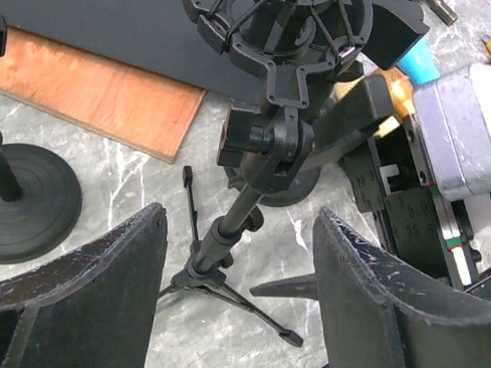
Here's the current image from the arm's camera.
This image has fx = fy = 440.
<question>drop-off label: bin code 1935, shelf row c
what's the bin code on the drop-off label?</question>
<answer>bin code 1935</answer>
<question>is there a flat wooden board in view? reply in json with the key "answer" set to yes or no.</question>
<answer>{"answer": "yes"}</answer>
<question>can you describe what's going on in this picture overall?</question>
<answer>it's a view looking down on a pale marble-look surface, with two black gripper fingers reaching in from the bottom. a small black tripod stands in the middle, with a flat wooden board and a round black base over to the left. the right side is cluttered with black and silvery-grey equipment, and there's a blue cup near the top.</answer>
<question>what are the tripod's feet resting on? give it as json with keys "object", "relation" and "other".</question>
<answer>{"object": "tripod", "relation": "on", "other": "marble-look surface"}</answer>
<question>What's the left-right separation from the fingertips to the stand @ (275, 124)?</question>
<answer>right by 1.2 cm</answer>
